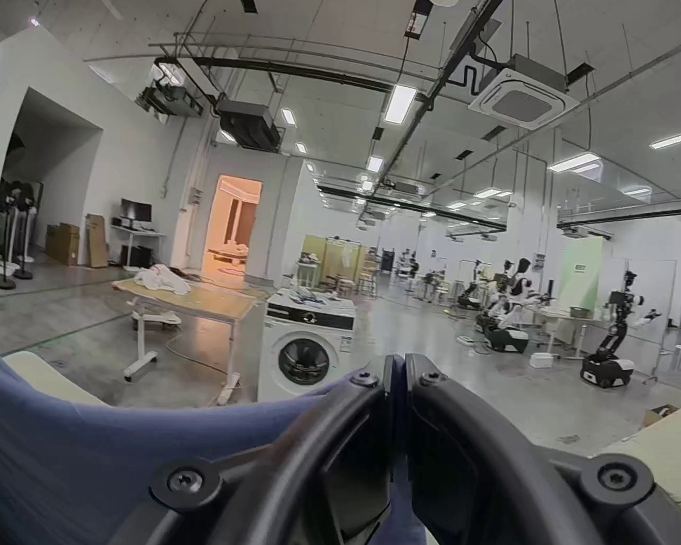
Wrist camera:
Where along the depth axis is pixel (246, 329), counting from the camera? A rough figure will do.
13 ft
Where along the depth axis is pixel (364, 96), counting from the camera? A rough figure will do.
23 ft
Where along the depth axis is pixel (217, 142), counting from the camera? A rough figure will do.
22 ft
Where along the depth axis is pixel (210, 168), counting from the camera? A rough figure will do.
22 ft
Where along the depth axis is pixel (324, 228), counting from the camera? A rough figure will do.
29 ft
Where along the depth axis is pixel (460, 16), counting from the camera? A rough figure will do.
11 ft
